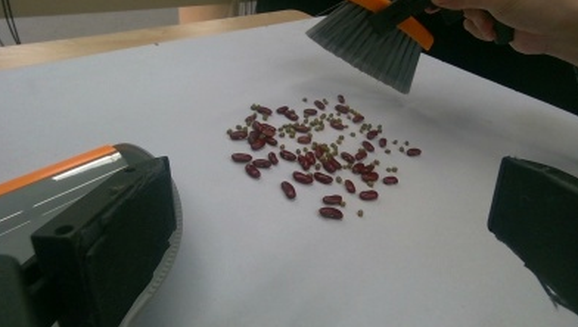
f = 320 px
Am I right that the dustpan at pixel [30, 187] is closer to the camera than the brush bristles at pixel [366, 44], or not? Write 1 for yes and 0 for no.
1
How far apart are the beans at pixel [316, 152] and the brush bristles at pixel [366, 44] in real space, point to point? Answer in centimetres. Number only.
15.5
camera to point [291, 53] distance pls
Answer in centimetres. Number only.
46.8
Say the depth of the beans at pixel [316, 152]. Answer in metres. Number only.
0.292
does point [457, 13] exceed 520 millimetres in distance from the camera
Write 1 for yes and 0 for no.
0
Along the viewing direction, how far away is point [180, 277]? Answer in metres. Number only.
0.185
